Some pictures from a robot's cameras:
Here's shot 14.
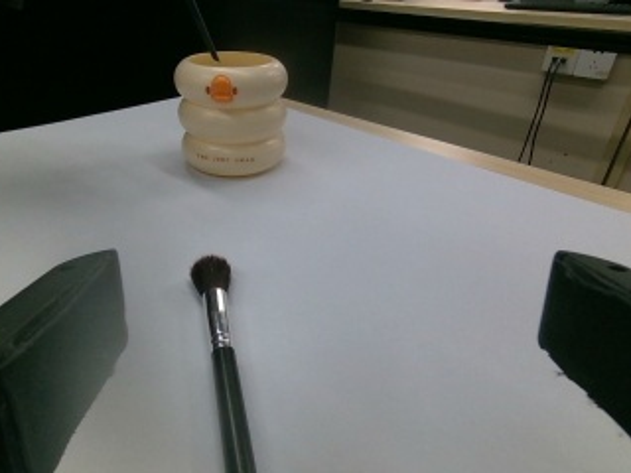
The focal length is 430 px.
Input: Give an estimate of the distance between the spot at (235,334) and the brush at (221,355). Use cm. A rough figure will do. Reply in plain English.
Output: From the spot at (235,334) to the brush at (221,355) it is 3 centimetres.
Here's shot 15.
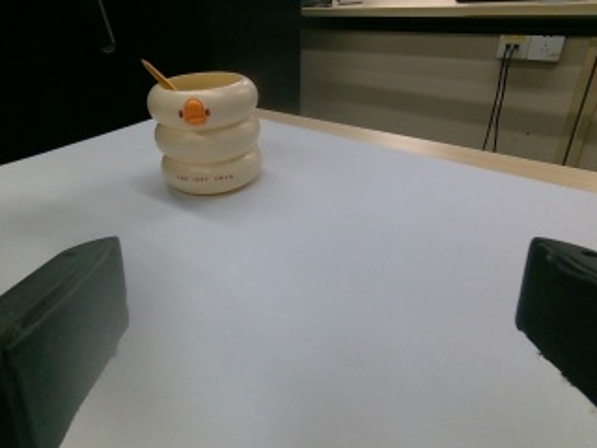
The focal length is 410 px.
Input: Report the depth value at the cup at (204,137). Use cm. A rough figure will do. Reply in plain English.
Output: In camera coordinates, the cup at (204,137) has a depth of 35 centimetres.
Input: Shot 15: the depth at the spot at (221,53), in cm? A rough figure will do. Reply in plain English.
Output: Measured from the camera, the spot at (221,53) is 115 centimetres away.
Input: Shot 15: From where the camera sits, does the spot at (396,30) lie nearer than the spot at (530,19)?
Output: No.
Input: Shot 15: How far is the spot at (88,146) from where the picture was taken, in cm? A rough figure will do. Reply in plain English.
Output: The camera is separated from the spot at (88,146) by 54 centimetres.
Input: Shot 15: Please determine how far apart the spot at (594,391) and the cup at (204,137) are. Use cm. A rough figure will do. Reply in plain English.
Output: The distance of the spot at (594,391) from the cup at (204,137) is about 33 centimetres.
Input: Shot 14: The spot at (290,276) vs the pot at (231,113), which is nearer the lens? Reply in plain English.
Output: Of the spot at (290,276) and the pot at (231,113), the one in front from the camera's view is the spot at (290,276).
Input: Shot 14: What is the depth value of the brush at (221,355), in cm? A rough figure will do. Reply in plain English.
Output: Judging by eye, the brush at (221,355) is 20 centimetres from the camera.
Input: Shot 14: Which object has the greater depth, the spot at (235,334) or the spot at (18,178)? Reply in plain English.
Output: Of the two, the spot at (235,334) and the spot at (18,178), the farther is the spot at (18,178).
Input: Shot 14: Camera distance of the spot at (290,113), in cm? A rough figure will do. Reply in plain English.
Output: The spot at (290,113) is at a depth of 58 centimetres.
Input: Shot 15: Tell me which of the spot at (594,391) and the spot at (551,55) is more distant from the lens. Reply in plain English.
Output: Of the spot at (594,391) and the spot at (551,55), the more distant from the viewpoint is the spot at (551,55).
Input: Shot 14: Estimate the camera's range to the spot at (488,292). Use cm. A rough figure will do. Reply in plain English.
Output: From the lens, the spot at (488,292) is about 27 centimetres away.
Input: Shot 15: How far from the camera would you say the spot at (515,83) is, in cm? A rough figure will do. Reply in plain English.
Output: The spot at (515,83) has a depth from the camera of 133 centimetres.
